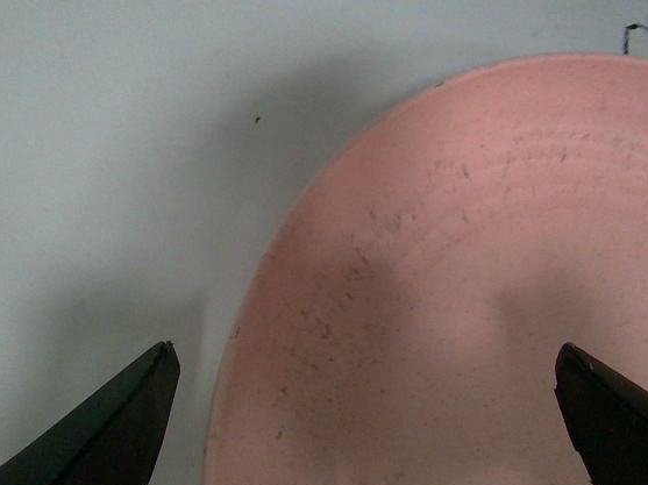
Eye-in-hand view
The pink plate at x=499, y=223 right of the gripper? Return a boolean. true
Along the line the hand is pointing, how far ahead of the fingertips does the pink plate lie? approx. 5.2 centimeters
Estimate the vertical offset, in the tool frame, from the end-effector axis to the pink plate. 0.4 centimeters up
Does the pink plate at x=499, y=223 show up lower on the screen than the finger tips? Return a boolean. false
